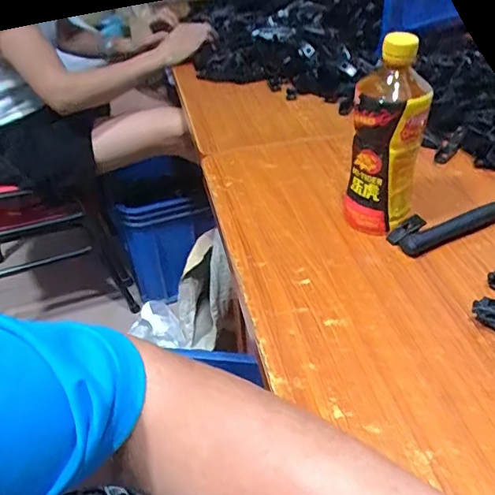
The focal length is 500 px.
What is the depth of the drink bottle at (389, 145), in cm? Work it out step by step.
Opposite edges: (408, 32), (366, 232)
Real size: about 20.2 cm
Apparent size = sqrt((408 - 366)^2 + (232 - 32)^2) = 204 px
Distance = focal length * real size / apparent size = 500 * 20.2 / 204 = 49.5 cm
